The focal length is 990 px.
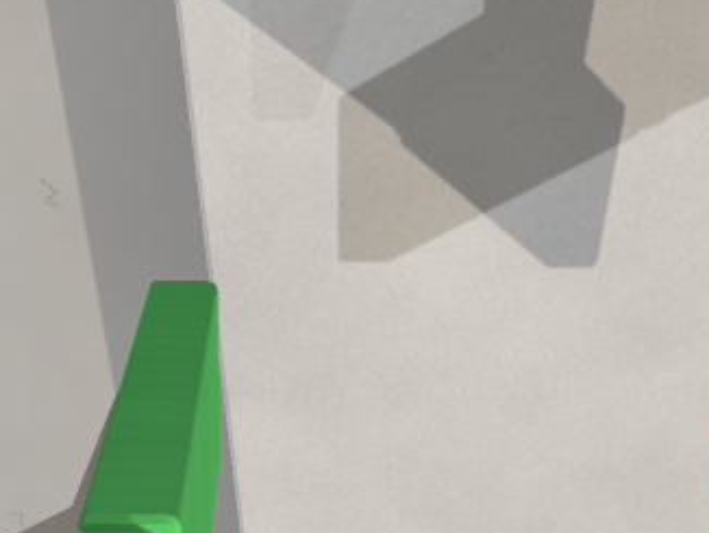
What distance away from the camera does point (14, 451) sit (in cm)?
23.5

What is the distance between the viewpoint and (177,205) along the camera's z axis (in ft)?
0.682

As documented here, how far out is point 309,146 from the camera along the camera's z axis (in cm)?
13.6

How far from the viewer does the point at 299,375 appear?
15.3cm

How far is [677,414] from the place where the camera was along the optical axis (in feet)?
0.530

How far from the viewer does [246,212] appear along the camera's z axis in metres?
0.140

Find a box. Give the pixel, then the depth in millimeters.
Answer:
(573, 144), 138 millimeters

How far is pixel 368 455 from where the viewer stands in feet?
0.530

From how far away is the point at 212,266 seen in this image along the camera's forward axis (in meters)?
0.143
